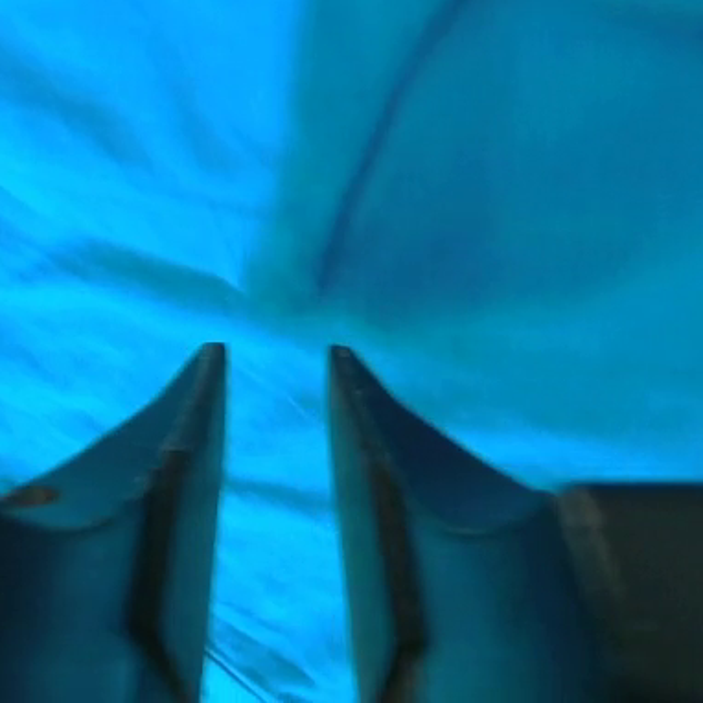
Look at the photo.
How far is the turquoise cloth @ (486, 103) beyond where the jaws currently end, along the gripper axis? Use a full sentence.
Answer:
In the gripper's forward direction, the gap from the tips to the turquoise cloth @ (486, 103) measures 2.2 cm.
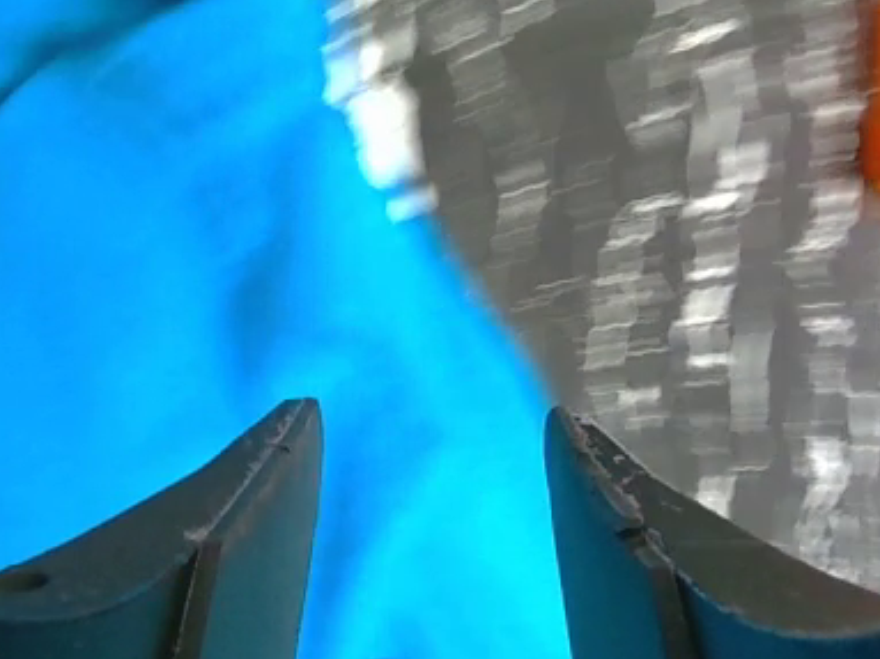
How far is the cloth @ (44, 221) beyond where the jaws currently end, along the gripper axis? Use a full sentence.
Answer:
In the gripper's forward direction, the gap from the tips to the cloth @ (44, 221) measures 6.5 cm.
